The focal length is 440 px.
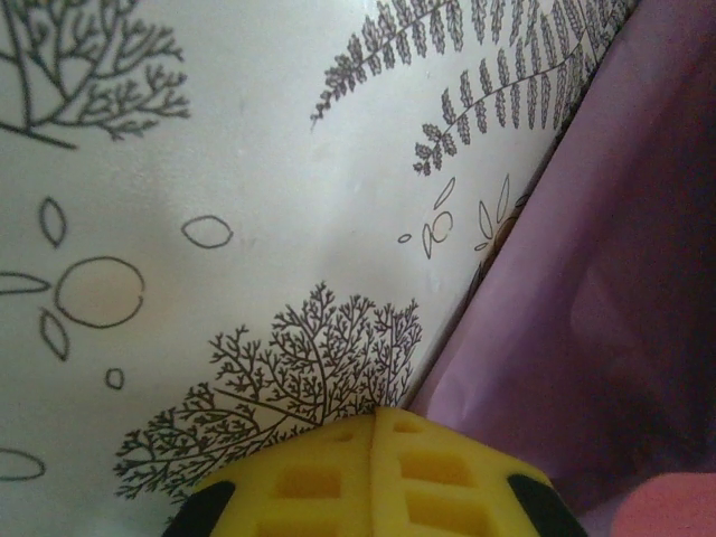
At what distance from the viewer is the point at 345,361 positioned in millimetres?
80

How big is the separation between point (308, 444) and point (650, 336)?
0.298 ft

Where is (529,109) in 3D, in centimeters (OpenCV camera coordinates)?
(3.4, -3.3, 8.9)

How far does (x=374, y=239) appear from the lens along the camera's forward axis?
7.4 centimetres

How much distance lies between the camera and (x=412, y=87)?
68mm

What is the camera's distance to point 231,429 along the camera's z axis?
6.9 centimetres

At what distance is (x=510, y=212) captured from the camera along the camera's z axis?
0.320 feet

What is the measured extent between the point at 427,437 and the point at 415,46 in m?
0.064

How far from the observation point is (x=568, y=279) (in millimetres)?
103

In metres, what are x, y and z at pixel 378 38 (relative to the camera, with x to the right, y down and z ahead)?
(0.002, -0.033, 0.061)

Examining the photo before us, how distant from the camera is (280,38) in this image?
0.053 m

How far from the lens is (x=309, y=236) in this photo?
0.214ft

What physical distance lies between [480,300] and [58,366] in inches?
3.01

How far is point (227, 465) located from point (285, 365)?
1.8 cm

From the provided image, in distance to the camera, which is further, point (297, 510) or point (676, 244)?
point (676, 244)

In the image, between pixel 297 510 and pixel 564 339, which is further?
pixel 564 339

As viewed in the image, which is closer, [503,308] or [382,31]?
[382,31]

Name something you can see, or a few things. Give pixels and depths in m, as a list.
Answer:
- paper (604, 291): 0.108 m
